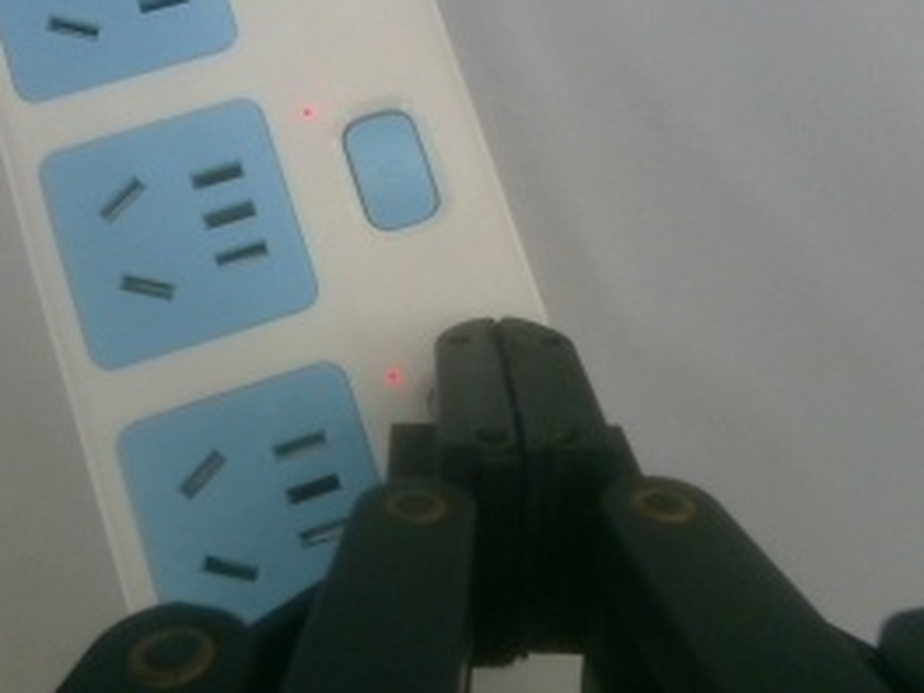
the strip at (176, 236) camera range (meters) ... 0.113
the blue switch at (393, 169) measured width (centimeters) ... 1.2
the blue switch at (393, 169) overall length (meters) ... 0.019
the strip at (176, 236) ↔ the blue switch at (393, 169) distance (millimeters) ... 34
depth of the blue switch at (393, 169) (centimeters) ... 11.7
